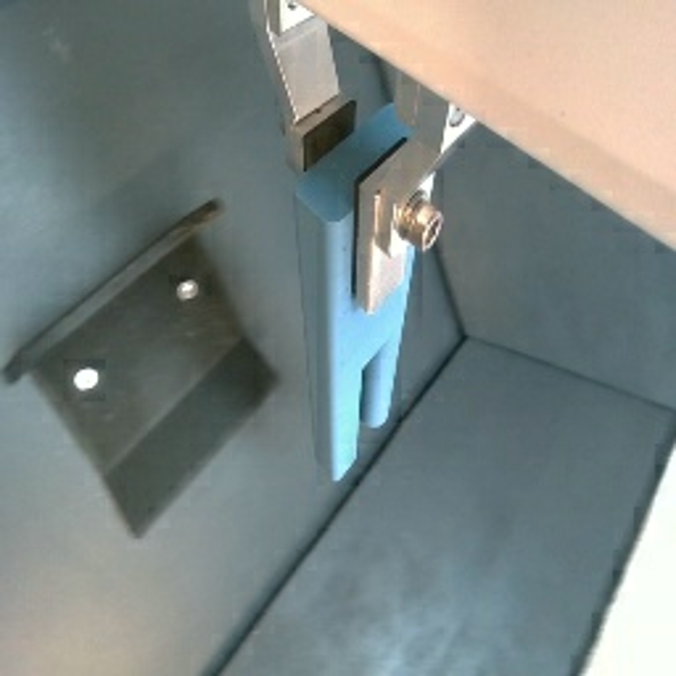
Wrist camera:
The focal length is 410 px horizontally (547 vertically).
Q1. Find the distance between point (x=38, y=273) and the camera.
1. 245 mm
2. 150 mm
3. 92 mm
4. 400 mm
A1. 1.

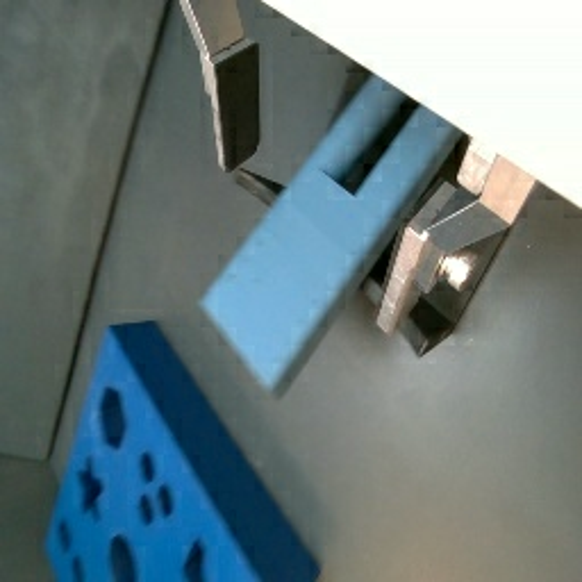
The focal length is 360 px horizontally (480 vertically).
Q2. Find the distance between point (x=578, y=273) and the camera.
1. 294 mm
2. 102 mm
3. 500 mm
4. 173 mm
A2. 4.

